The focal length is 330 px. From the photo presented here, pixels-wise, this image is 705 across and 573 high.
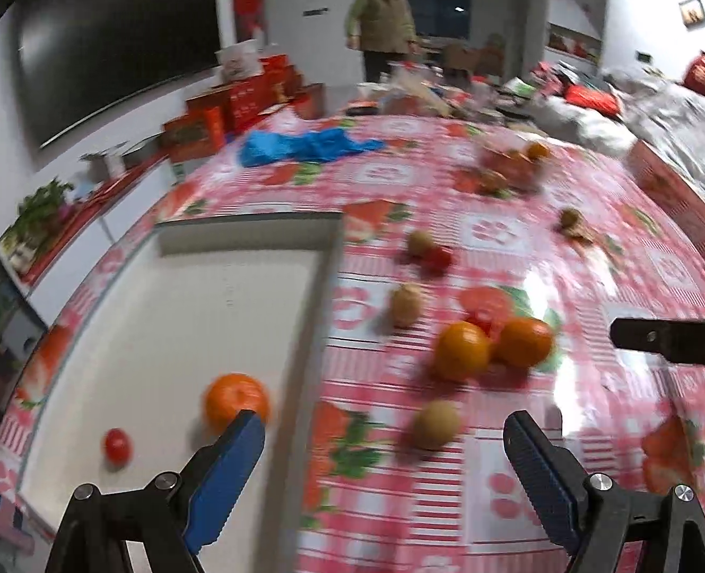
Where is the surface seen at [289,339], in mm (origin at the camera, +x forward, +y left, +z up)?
(220, 44, -36)

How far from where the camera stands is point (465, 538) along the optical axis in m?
0.12

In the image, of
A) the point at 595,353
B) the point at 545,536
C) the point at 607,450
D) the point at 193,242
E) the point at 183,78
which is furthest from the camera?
the point at 183,78

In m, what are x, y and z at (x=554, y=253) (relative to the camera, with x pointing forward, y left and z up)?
(0.281, -0.198, 0.037)

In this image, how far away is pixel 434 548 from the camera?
4.67 inches

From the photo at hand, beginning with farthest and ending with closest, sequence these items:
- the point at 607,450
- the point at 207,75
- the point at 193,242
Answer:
1. the point at 207,75
2. the point at 193,242
3. the point at 607,450

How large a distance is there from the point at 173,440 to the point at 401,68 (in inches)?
39.74

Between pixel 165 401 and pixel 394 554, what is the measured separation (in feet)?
0.56

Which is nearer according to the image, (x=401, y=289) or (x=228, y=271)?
(x=401, y=289)

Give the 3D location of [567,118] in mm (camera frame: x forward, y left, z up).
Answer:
(1581, -1334, 1143)

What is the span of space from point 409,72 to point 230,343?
903mm

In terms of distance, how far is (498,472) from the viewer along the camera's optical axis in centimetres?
14.4

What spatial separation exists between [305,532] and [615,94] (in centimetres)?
301.2

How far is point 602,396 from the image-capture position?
0.17m

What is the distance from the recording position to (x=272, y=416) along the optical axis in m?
0.18

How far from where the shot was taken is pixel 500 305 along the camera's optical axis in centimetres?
23.5

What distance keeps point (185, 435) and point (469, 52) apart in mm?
5165

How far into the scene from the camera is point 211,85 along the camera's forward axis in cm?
228.1

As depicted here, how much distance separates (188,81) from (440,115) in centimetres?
228.4

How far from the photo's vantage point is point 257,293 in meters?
0.26

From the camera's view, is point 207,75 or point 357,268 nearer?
point 357,268

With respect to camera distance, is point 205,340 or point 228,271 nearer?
point 205,340

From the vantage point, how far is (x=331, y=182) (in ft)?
1.33
